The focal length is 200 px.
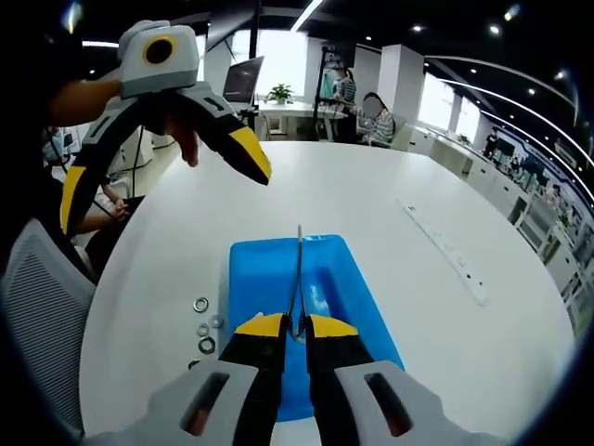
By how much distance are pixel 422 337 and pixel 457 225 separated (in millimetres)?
331

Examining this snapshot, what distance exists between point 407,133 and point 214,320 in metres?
3.957

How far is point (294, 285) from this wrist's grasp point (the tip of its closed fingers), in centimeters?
8.8

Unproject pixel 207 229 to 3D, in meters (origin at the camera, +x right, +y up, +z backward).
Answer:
(-0.143, -0.002, -0.288)

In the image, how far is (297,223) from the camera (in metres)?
0.317

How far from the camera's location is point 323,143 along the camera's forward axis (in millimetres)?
731

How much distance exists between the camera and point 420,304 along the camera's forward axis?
20.5 centimetres

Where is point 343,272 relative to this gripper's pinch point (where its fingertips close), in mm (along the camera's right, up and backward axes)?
(45, 14, -78)

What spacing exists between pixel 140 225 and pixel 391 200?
0.520 m

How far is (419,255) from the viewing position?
274 mm

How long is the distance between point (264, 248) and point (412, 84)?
4.667m

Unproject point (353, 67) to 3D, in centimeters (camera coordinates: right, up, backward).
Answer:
(47.5, 138.1, -122.4)

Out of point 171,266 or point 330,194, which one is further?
point 330,194

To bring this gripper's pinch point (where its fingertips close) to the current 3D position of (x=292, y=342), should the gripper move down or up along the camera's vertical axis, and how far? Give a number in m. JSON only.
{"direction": "down", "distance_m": 0.049}

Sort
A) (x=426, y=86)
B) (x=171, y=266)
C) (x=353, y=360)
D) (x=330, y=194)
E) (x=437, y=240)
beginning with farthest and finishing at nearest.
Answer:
1. (x=426, y=86)
2. (x=330, y=194)
3. (x=437, y=240)
4. (x=171, y=266)
5. (x=353, y=360)

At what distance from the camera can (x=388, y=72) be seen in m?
2.742

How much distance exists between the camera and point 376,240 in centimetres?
29.9

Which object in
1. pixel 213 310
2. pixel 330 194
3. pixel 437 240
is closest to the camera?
pixel 213 310

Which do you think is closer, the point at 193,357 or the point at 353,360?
the point at 353,360

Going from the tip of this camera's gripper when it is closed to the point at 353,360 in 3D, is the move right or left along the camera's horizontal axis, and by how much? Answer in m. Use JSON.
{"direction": "right", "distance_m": 0.017}

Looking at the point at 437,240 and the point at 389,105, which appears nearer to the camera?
the point at 437,240

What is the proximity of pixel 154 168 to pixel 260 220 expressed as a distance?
3020 mm

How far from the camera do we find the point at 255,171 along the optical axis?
135 millimetres

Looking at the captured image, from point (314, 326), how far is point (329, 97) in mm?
1952

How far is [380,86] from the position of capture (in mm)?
3116

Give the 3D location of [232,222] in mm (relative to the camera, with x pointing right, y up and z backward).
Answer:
(-106, 8, -305)

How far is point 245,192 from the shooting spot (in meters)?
0.382
